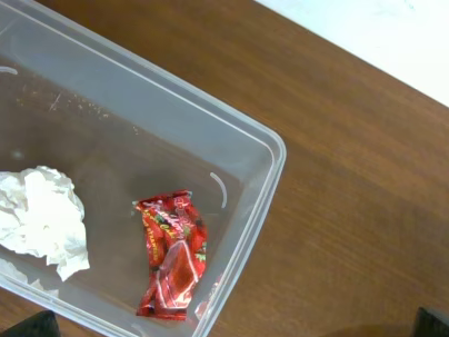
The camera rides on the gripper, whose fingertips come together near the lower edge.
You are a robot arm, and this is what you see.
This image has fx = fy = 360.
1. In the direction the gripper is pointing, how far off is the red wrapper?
20.7 centimetres
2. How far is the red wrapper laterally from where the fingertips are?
left by 5.7 centimetres
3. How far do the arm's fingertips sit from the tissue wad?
26.0 centimetres
